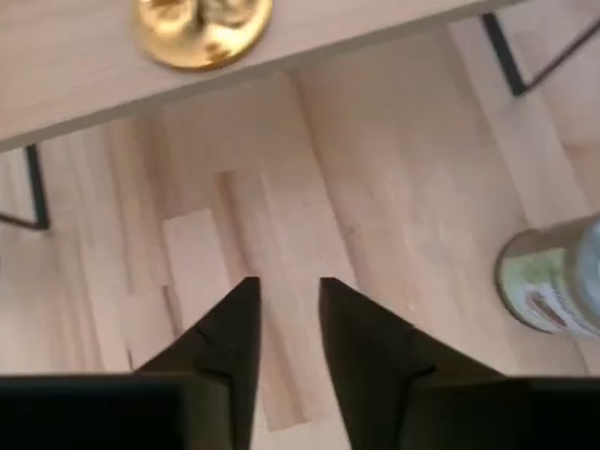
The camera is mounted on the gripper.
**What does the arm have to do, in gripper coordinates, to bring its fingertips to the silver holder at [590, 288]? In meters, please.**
It's 0.170 meters to the right, 0.048 meters down and 0.096 meters forward.

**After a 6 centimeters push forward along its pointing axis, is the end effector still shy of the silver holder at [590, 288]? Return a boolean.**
true

